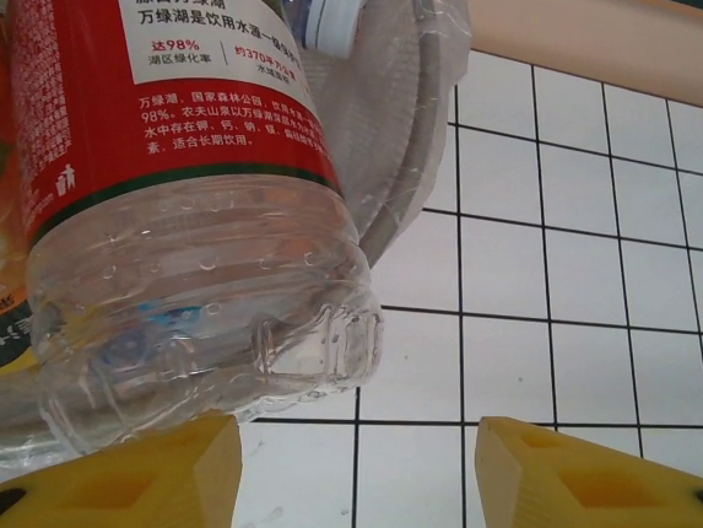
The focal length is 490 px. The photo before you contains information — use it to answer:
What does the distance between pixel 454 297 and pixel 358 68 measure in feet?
1.02

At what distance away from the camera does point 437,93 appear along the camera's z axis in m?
0.17

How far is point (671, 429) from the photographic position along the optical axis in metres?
0.50

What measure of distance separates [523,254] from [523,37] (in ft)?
0.80

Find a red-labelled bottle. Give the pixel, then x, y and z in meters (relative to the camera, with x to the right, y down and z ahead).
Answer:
[195, 199], at (-0.026, -0.011, 0.081)

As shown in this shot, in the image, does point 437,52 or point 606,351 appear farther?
point 606,351

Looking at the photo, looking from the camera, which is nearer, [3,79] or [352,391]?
[3,79]

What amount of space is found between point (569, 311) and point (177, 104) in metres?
0.49

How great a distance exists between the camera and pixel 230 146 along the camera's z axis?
85mm

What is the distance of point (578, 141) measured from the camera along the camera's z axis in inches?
21.80

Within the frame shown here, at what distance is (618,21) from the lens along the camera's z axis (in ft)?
1.67

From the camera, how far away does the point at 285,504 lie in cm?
38.0

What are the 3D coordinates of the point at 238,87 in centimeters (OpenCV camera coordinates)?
(-2.1, -3.2, 8.8)

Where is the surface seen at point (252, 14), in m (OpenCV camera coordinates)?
(-0.020, -0.050, 0.096)

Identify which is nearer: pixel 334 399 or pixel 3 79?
pixel 3 79

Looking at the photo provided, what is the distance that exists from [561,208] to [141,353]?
52.1 cm

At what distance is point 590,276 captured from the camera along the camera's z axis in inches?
20.28

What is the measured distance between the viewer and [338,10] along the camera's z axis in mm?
186
